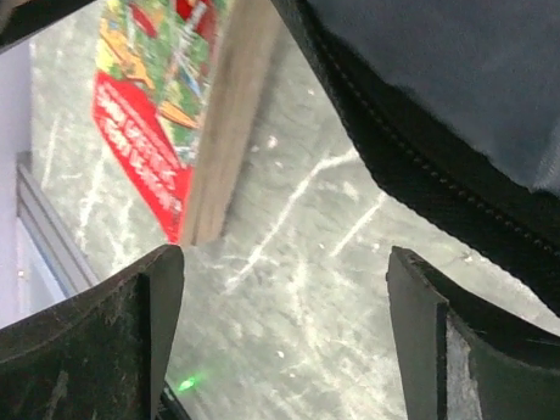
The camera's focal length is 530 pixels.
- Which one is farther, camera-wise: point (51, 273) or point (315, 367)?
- point (51, 273)
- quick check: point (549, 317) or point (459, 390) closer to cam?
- point (459, 390)
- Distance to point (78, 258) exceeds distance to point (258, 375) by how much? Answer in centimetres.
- 18.1 cm
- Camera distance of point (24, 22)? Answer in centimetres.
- 24.4 cm
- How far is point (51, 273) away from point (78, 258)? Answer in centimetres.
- 7.3 cm
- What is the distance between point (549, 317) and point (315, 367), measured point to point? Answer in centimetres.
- 11.5 cm
